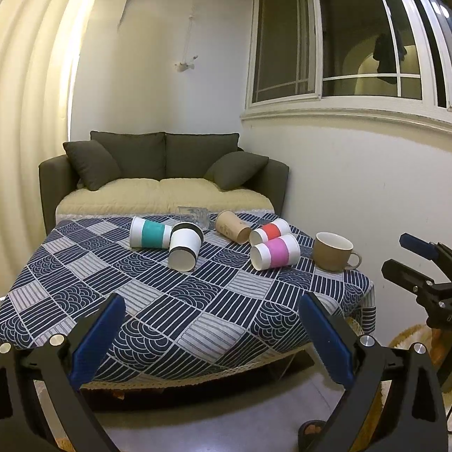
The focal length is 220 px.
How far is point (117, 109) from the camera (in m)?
1.304
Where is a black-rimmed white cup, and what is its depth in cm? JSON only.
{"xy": [185, 246], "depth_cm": 41.6}
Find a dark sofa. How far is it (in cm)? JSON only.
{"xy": [163, 165], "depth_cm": 144.1}
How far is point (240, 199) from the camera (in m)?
1.124
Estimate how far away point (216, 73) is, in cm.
137.7
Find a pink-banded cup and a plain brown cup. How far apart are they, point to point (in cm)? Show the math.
Pink-banded cup: pixel (275, 252), depth ≈ 43.6 cm
Plain brown cup: pixel (233, 226), depth ≈ 55.5 cm
Offset in the image plane ≈ 9.6 cm
Depth offset = 55.5 - 43.6 = 11.9 cm
Straight-line distance = √(offset in the image plane² + depth offset²) = √(9.6² + 11.9²) = 15.3 cm
